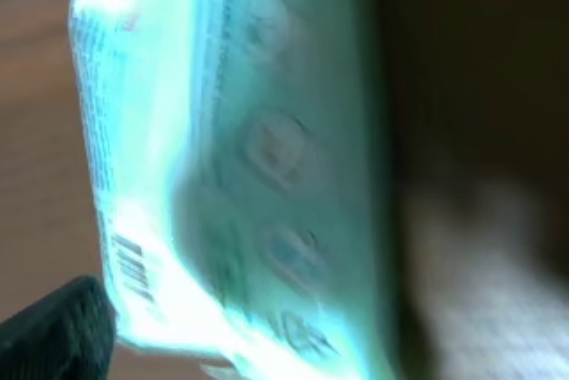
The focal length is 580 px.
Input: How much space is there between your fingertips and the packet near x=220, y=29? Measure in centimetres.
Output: Roughly 5.5 centimetres.
